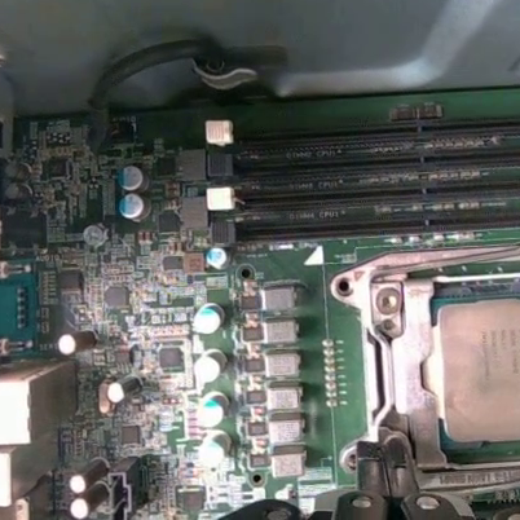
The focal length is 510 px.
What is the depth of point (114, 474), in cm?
15.2
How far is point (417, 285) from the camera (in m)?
0.161
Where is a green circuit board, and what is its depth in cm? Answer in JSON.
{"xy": [153, 327], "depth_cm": 16.8}
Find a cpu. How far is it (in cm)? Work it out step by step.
Pixel: (501, 369)
Endpoints: (496, 299), (496, 441)
Span in pixels = 441 − 299 = 142 px
True span ≈ 4.4 cm
Distance = focal length × true span ÷ span in pixels = 510 × 4.4 ÷ 142 = 15.8 cm
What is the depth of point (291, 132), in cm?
17.0
